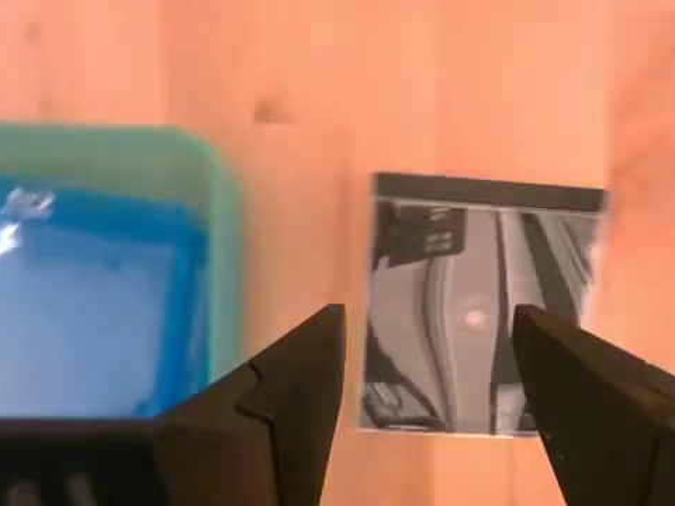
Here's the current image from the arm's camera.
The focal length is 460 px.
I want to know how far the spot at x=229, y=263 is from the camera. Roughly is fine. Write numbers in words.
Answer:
Twenty-five centimetres.
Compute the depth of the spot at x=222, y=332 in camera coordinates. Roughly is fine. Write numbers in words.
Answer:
Twenty-six centimetres.
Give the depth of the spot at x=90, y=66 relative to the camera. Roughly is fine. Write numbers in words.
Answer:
Twenty-four centimetres.
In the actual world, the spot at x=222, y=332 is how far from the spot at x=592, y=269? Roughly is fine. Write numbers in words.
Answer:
Twenty-one centimetres.
